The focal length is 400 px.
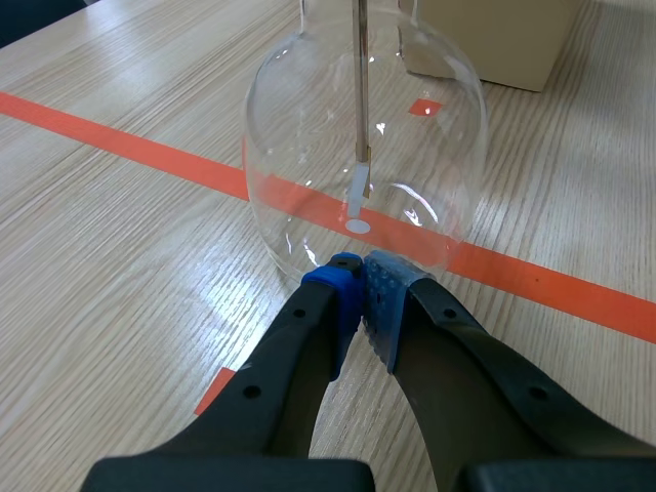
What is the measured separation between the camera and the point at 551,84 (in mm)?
273

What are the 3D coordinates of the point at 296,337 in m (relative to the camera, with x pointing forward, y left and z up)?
(0.098, 0.008, -0.020)

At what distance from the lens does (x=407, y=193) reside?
0.208 meters

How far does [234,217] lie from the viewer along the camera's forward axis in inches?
8.26

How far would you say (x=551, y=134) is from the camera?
0.240m

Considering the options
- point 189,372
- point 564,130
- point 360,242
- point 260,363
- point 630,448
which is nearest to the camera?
point 630,448

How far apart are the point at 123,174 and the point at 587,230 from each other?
254 mm

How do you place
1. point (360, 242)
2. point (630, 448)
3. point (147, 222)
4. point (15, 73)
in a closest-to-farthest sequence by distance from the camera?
point (630, 448) → point (360, 242) → point (147, 222) → point (15, 73)

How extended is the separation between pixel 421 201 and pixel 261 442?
159mm

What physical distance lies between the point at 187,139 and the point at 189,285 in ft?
0.377

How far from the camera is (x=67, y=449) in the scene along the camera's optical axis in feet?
0.471

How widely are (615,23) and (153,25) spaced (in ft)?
1.313

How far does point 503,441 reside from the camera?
0.079 meters

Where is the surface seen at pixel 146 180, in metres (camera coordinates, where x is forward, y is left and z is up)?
(0.232, 0.108, 0.043)

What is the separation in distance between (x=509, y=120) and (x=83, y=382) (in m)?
0.267

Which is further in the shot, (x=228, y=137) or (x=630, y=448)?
(x=228, y=137)

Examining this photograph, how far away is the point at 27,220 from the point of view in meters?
0.218

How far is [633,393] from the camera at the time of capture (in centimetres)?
14.4

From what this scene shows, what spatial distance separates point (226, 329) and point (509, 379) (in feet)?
0.392

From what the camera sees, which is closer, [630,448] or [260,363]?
[630,448]

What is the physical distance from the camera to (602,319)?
163 millimetres

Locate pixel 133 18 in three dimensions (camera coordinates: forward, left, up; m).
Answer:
(0.383, 0.191, 0.227)

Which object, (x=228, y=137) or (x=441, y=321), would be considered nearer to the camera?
(x=441, y=321)
